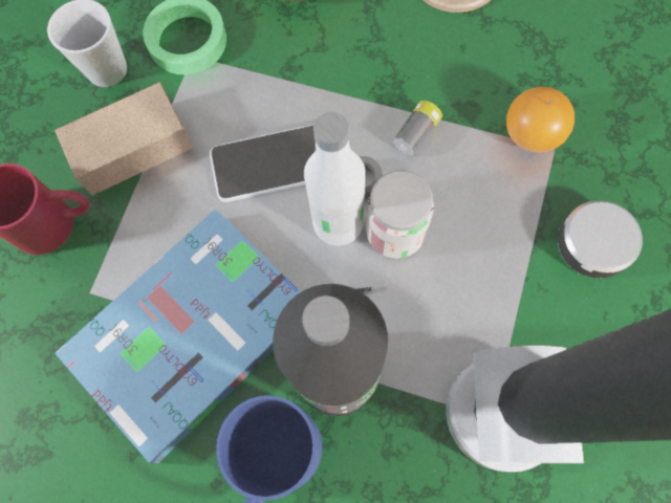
What is the distance between the box at (123, 139) and the spot at pixel (273, 387), measured point to point? Answer: 33.6 centimetres
Length of the straight line joining the battery at (417, 128) and the bottle at (334, 182)? Answer: 20.5 centimetres
Along the viewing direction, how far away is the battery at (417, 128)? Answer: 75.8 centimetres
Tell me the distance between the camera and the jar at (398, 213). Answer: 64.9 centimetres
What is the depth value of the bottle at (334, 182)? Answer: 59.9 centimetres
What depth would a depth sensor at the camera report for the spot at pixel (115, 60)? Answer: 79.1 centimetres
the spot at pixel (352, 138) vs the spot at pixel (309, 309), which is further away Answer: The spot at pixel (352, 138)
